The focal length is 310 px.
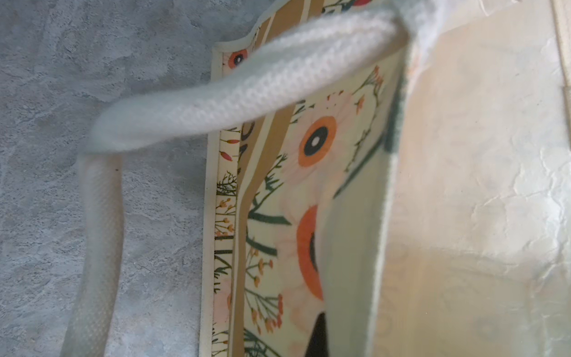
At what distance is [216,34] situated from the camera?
0.377m

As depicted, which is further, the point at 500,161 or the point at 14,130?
the point at 14,130

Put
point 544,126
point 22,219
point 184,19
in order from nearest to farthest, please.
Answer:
point 544,126 → point 22,219 → point 184,19

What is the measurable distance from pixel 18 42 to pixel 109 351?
0.276 meters

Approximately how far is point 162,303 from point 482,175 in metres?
0.299

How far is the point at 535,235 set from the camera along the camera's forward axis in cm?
19.2

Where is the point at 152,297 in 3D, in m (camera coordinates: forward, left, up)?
(0.315, 0.120, -0.103)

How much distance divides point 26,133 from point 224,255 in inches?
8.02

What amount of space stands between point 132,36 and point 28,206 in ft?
0.589

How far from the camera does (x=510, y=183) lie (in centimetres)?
19.6

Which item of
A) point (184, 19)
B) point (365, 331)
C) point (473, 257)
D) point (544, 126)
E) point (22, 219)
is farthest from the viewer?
point (184, 19)

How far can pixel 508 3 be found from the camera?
0.483 feet

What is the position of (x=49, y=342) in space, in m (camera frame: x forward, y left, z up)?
(0.289, 0.188, -0.123)

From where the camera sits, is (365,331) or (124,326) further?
(124,326)

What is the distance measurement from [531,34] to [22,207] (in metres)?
0.408

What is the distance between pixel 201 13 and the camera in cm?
37.5

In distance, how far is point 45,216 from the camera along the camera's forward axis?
0.989 ft

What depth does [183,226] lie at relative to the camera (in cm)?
33.2

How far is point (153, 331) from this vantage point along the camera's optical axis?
31.1 cm

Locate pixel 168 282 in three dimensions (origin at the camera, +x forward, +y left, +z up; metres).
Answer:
(0.320, 0.109, -0.091)

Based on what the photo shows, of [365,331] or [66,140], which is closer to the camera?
[365,331]

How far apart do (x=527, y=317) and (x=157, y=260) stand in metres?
0.312

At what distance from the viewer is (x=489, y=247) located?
0.677 ft
